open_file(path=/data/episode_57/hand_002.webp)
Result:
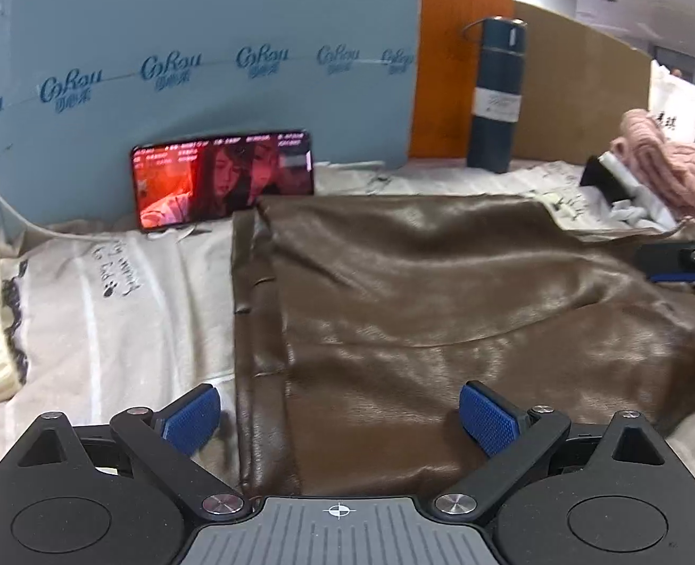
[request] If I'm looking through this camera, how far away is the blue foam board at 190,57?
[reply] It's 0.275 m away.
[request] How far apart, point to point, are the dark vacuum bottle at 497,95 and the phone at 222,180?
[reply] Around 0.371 m.
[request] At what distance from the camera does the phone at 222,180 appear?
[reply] Somewhere near 0.313 m.
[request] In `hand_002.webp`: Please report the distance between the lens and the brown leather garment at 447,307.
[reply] I'd say 0.201 m.
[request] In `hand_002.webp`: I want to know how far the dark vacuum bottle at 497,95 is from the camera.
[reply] About 0.457 m.
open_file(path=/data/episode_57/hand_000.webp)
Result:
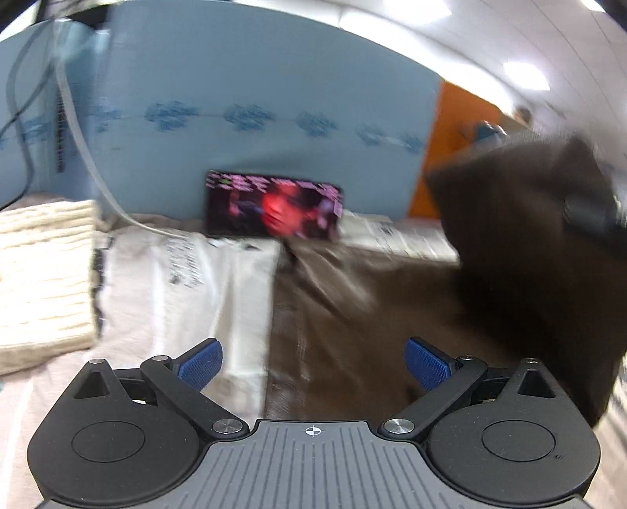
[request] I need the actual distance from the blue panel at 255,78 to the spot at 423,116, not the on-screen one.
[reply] About 0.269 m, straight-line.
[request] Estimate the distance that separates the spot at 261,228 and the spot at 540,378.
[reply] 0.295 m or so.
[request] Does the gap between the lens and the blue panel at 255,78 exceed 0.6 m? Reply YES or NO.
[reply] NO.
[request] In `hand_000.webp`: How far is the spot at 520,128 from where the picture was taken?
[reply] I'd say 0.471 m.
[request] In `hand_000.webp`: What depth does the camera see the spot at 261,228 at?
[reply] Close to 0.320 m.
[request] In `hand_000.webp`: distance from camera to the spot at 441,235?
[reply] Its depth is about 0.471 m.
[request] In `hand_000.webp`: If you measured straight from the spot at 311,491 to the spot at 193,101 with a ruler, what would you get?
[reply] 0.317 m
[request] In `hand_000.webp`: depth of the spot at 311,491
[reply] The camera is 0.042 m from the spot at 311,491.
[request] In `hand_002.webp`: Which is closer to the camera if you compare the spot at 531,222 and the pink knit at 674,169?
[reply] Pretty sure it's the spot at 531,222.
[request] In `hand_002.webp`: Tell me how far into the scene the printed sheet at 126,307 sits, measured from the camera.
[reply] Looks like 0.201 m.
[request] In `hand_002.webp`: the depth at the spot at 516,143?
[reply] Close to 0.594 m.
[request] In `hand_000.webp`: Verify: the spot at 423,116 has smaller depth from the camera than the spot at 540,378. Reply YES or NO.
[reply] NO.
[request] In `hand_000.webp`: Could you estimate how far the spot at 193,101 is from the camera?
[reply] Close to 0.243 m.
